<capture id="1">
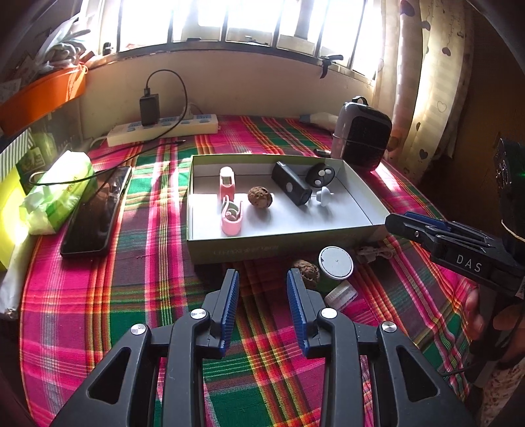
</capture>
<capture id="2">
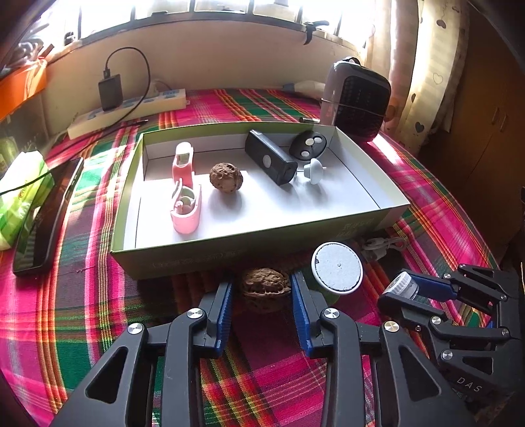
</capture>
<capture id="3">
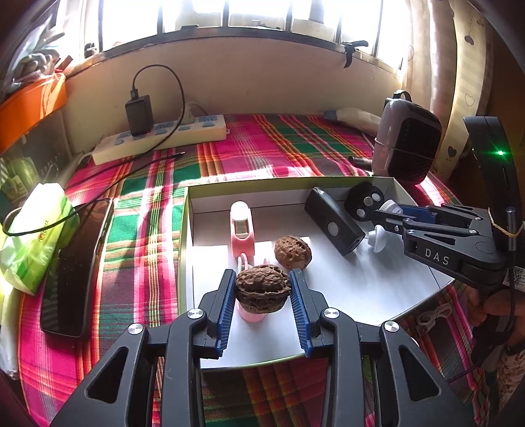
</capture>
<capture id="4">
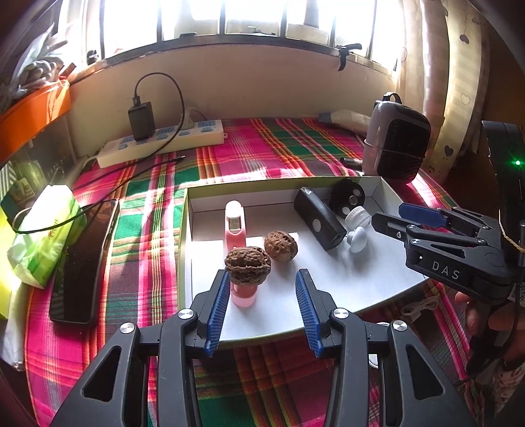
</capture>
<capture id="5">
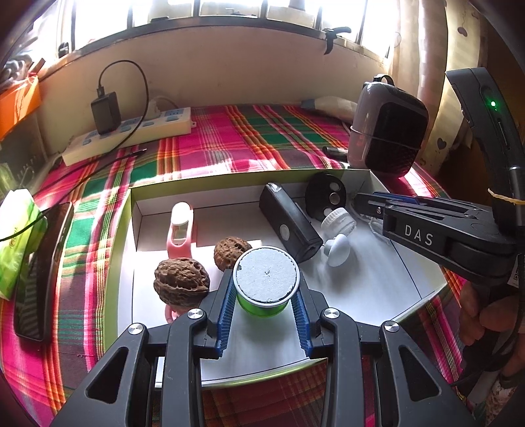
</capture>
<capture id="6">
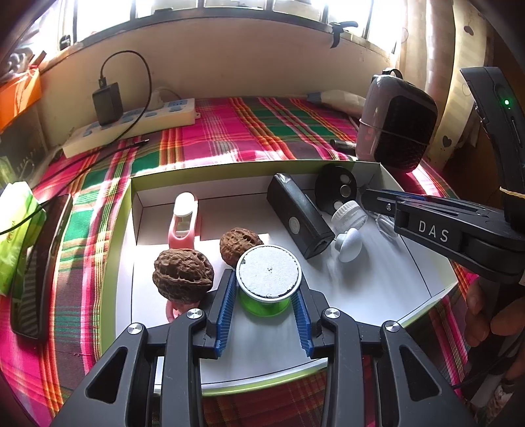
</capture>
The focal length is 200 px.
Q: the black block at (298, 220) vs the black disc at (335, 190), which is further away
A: the black disc
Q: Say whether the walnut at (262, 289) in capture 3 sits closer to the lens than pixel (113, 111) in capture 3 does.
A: yes
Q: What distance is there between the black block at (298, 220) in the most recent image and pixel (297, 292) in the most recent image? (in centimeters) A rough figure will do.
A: 6 cm
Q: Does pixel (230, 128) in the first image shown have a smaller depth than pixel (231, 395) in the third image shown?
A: no
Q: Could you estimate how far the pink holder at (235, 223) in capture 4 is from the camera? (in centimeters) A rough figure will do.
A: 18 cm
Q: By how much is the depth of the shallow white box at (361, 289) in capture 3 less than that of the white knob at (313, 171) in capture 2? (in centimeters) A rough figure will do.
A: 4 cm
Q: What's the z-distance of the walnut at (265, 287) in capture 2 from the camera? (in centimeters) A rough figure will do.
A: 10 cm
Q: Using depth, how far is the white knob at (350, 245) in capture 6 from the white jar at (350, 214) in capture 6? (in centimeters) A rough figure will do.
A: 3 cm
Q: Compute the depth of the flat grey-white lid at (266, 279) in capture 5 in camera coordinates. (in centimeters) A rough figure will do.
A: 10 cm
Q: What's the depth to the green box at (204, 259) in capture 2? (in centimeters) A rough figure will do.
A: 12 cm
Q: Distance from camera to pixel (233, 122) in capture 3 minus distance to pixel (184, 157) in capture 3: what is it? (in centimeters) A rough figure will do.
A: 11 cm
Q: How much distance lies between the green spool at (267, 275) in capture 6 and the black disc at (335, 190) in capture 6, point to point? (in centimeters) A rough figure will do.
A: 10 cm
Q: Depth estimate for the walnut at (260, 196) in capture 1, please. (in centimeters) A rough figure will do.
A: 22 cm
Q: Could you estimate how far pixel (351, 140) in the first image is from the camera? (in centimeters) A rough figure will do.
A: 32 cm
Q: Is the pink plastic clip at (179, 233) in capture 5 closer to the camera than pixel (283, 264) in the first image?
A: yes
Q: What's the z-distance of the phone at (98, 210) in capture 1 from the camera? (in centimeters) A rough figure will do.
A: 20 cm
